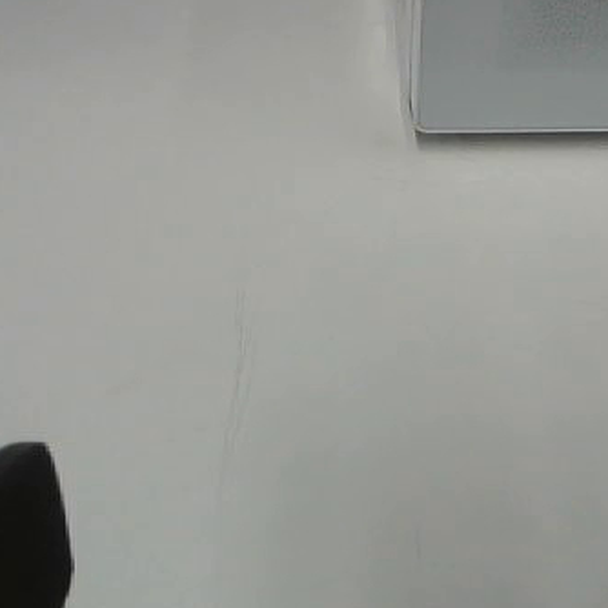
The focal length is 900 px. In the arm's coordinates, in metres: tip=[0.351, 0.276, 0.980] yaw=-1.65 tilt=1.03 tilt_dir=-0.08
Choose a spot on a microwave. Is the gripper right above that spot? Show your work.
Microwave: at (574, 2)
Where the gripper would land: below the image
Error right in the image ≈ 0.086 m
Error up in the image ≈ 0.361 m
Image right, in the arm's axes = (cos(yaw), sin(yaw)) = (cos(-1.65), sin(-1.65)) = (-0.079, -0.997)
Image up, in the arm's axes = (-sin(yaw), cos(yaw)) = (0.997, -0.079)
Move = error right · image right + error up · image up = 0.086 · (-0.079, -0.997) + 0.361 · (0.997, -0.079) = (0.353, -0.114) m
Target = tip + move = (0.351, 0.276) + (0.353, -0.114) = (0.704, 0.162) m
Length of the move = √(0.353² + (-0.114)²) = 0.371 m
Lined up (within 0.02 m)? 0.371 ≥ 0.02, so no
